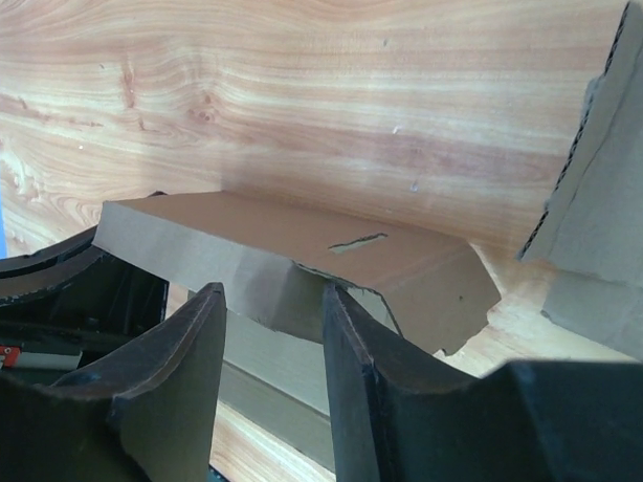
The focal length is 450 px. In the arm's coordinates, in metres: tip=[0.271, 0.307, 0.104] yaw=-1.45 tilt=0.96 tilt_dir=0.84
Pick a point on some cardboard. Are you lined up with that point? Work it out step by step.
Cardboard: at (627, 234)
Where the gripper would land if it went straight down: (259, 295)
Error right in the picture ≈ 0.087 m
Error up in the picture ≈ 0.020 m
Picture right, in the arm's axes = (cos(yaw), sin(yaw)) = (cos(-1.45), sin(-1.45)) = (0.121, -0.993)
Picture up, in the arm's axes = (-sin(yaw), cos(yaw)) = (0.993, 0.121)
Move = error right × picture right + error up × picture up = 0.087 × (0.121, -0.993) + 0.020 × (0.993, 0.121) = (0.030, -0.084) m
New position = tip + move = (0.271, 0.307) + (0.030, -0.084) = (0.301, 0.223) m
Distance to move = √(0.030² + (-0.084)²) = 0.089 m
Lined up (within 0.02 m)? 0.089 ≥ 0.02, so no
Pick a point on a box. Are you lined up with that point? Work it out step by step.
Box: at (263, 245)
Where the gripper would land if it went straight down: (259, 295)
Error right in the picture ≈ -0.010 m
Error up in the picture ≈ 0.014 m
Picture right, in the arm's axes = (cos(yaw), sin(yaw)) = (cos(-1.45), sin(-1.45)) = (0.121, -0.993)
Picture up, in the arm's axes = (-sin(yaw), cos(yaw)) = (0.993, 0.121)
Move = error right × picture right + error up × picture up = -0.010 × (0.121, -0.993) + 0.014 × (0.993, 0.121) = (0.013, 0.012) m
New position = tip + move = (0.271, 0.307) + (0.013, 0.012) = (0.284, 0.319) m
Distance to move = √(0.013² + 0.012²) = 0.018 m
Lined up (within 0.02 m)? 0.018 < 0.02, so yes
